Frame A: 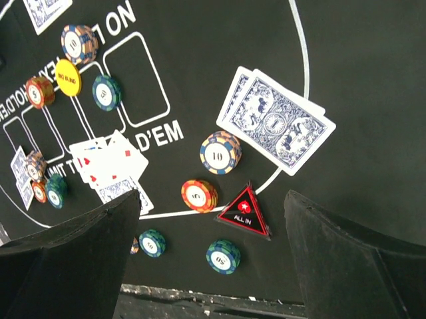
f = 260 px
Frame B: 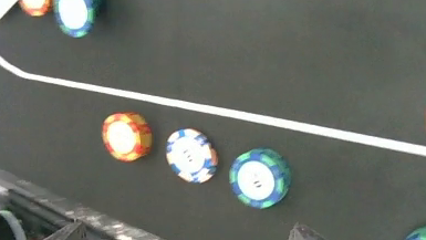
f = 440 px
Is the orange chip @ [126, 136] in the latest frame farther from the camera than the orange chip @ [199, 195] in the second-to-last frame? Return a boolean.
True
